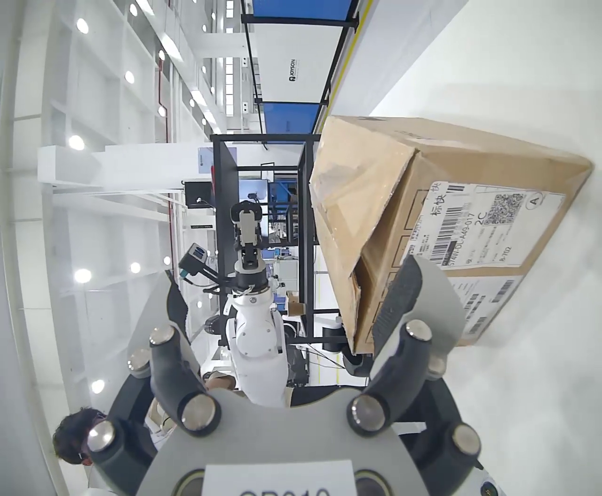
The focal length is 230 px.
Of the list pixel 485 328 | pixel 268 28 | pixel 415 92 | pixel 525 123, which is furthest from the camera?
pixel 268 28

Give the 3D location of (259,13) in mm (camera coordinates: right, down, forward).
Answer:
(-307, -2339, 2039)

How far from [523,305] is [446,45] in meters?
0.37

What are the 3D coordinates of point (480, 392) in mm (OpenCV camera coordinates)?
(242, 177, 277)

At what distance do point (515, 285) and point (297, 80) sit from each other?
3369 mm

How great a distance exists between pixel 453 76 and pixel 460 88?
0.03 metres

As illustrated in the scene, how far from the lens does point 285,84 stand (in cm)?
282.0

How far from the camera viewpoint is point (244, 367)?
1.422 ft

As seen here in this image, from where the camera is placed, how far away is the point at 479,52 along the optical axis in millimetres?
246

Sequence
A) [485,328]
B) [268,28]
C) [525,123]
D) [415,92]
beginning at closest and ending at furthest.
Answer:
[525,123] < [485,328] < [415,92] < [268,28]

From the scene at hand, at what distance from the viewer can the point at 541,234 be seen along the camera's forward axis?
19.6 centimetres

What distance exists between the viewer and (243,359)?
43.6 centimetres

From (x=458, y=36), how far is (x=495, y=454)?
53.5 centimetres

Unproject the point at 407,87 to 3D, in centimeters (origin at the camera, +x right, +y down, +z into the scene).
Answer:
(22.4, -31.8, 41.4)

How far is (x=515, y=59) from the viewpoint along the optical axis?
202 millimetres

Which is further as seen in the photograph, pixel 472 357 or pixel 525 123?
pixel 472 357

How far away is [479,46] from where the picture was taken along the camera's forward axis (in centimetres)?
24.4

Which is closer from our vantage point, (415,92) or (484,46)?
(484,46)

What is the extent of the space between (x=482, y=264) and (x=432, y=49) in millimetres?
360

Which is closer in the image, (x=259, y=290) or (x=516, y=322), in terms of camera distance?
(x=516, y=322)

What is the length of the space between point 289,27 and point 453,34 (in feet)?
9.09

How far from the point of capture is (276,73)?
2647 mm

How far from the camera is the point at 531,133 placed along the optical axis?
0.20 metres
